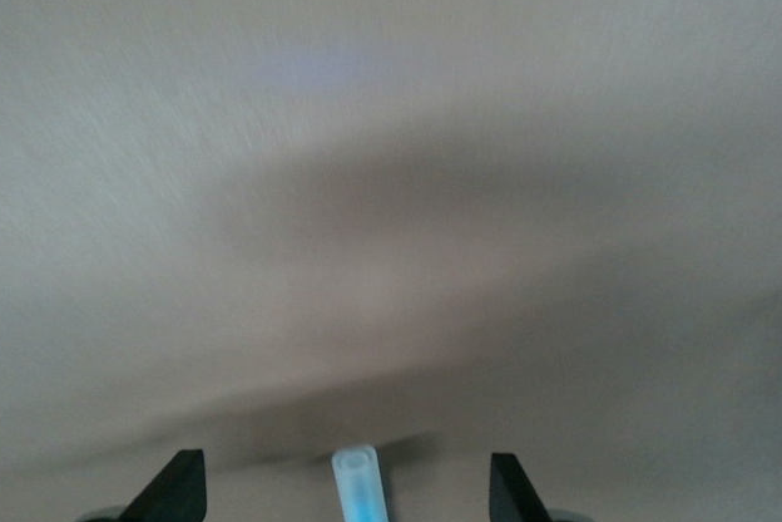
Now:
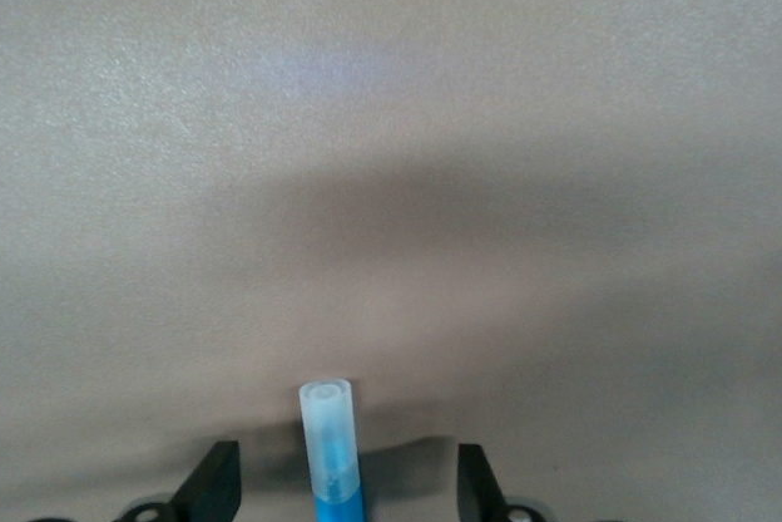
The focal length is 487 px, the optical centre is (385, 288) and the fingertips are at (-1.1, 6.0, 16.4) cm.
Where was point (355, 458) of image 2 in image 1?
[384, 512]
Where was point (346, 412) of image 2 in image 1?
[375, 476]
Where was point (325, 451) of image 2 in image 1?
[358, 511]
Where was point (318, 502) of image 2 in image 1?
out of view
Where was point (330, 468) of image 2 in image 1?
out of view
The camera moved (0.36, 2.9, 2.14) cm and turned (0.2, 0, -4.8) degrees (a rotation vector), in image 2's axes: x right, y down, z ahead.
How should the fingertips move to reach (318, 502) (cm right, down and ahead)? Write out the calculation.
Same point in image 1: out of view, so can't triangulate
Estimated depth ≈ 15.2 cm
Right of the camera = (x - centre x) × depth / focal length = (318 - 385) × 15.2 / 487 = -2.1 cm
Down from the camera = (y - centre y) × depth / focal length = (502 - 288) × 15.2 / 487 = 6.7 cm
Offset = (right, down, depth) - fingertips = (-2.1, 6.7, 15.2) - (-1.1, 6.0, 16.4) = (-1.0, 0.7, -1.2) cm
Between the fingers? yes
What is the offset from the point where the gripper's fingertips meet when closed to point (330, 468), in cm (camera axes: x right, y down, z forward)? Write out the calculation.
Same point in image 1: out of view, so can't triangulate
Estimated depth ≈ 14.7 cm
Right of the camera = (x - centre x) × depth / focal length = (330 - 385) × 14.7 / 487 = -1.7 cm
Down from the camera = (y - centre y) × depth / focal length = (468 - 288) × 14.7 / 487 = 5.4 cm
Offset = (right, down, depth) - fingertips = (-1.7, 5.4, 14.7) - (-1.1, 6.0, 16.4) = (-0.6, -0.6, -1.7) cm
Between the fingers? yes
